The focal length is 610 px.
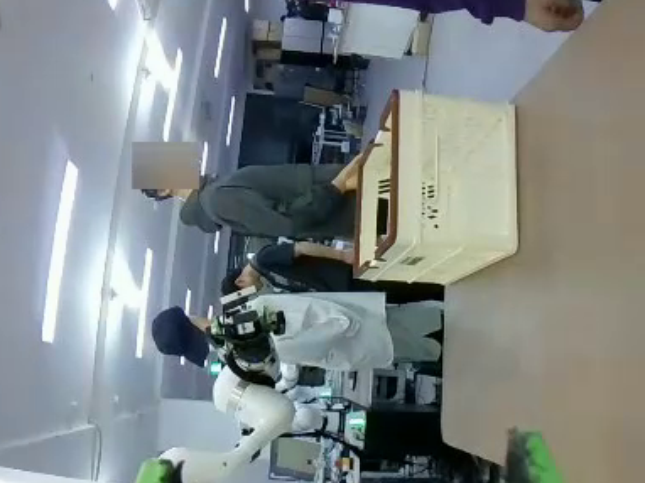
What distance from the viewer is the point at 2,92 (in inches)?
89.20

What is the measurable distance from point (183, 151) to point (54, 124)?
109.2cm

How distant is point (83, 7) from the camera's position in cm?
297.0

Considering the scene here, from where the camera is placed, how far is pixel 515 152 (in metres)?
0.940

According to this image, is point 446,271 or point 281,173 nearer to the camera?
point 446,271

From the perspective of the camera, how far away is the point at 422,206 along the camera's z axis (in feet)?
2.930

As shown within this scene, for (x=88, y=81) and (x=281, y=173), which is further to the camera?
(x=88, y=81)

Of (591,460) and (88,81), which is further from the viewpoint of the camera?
(88,81)

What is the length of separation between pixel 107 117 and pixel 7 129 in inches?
48.15

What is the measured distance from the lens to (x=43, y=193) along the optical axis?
276.9 centimetres

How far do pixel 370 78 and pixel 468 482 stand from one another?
4.026 meters

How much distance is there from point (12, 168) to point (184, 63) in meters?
2.684

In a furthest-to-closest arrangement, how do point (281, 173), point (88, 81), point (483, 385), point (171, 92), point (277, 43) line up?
1. point (277, 43)
2. point (171, 92)
3. point (88, 81)
4. point (281, 173)
5. point (483, 385)

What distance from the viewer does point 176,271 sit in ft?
17.254

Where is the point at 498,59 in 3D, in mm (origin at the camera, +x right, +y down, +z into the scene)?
(827, -874, 2723)

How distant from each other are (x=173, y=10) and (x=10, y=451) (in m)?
3.379

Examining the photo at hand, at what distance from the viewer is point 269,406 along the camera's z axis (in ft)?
3.964

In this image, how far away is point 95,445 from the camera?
3.519m

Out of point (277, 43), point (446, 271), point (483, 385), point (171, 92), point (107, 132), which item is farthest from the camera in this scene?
point (277, 43)

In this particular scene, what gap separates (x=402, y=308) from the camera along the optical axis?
2.182 m

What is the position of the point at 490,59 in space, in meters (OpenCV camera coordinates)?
(0.820, -0.910, 2.846)

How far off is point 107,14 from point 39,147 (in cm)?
108.9

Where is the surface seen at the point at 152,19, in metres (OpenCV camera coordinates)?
(-1.208, -1.584, 4.018)
